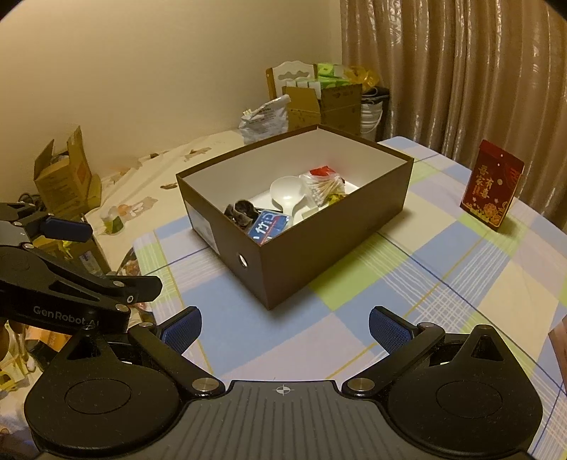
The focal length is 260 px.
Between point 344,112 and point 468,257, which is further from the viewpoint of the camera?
point 344,112

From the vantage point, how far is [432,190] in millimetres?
551

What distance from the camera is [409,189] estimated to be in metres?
0.558

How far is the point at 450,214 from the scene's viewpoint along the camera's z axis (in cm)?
48.3

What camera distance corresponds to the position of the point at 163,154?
1512mm

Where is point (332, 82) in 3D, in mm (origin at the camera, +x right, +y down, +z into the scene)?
(250, -861, 1213)

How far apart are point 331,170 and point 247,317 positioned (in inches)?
15.11

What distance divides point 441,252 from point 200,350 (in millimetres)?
416

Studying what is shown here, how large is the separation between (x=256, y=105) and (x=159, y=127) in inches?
28.17

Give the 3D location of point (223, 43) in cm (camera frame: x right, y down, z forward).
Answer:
(-41.1, -131.6, 133.2)

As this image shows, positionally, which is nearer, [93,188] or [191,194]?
[191,194]

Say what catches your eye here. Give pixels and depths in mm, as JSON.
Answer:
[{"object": "red envelope packet", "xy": [493, 186], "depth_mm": 407}]

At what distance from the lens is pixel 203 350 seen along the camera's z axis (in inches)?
11.90

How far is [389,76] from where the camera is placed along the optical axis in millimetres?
1488

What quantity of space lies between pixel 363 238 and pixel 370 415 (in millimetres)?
407

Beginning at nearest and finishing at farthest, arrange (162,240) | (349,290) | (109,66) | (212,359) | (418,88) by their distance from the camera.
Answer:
(212,359) < (349,290) < (162,240) < (109,66) < (418,88)

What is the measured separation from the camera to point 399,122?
160.0cm

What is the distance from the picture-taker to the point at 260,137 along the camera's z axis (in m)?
1.254
